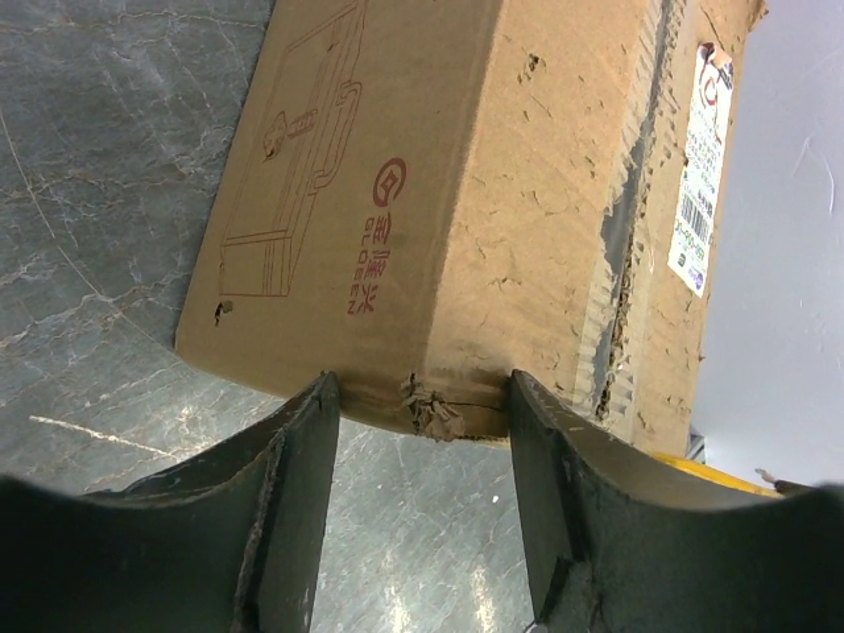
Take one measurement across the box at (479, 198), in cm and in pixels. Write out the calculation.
Actual size ≈ 24.6 cm
Edges: (230, 154), (717, 240)
Size in pixels = √((717 - 230)² + (240 - 154)²) = 495 px
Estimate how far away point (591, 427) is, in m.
0.10
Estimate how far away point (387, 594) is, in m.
0.36
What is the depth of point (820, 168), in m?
0.64
